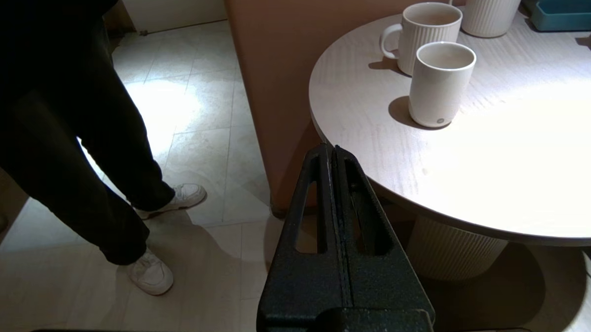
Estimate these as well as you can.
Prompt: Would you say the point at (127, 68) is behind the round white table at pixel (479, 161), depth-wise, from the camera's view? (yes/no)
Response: Yes

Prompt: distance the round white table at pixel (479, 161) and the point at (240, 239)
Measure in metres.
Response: Around 0.957 m.

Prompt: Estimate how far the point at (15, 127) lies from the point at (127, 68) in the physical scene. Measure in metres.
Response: Around 1.723 m, point to point.

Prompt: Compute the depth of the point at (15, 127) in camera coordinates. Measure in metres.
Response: About 0.689 m.

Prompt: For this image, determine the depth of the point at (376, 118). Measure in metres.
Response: I'd estimate 0.503 m.

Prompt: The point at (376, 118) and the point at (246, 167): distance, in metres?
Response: Around 1.024 m, point to point.

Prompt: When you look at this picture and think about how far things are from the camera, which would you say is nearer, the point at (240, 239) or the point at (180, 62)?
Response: Pretty sure it's the point at (240, 239).

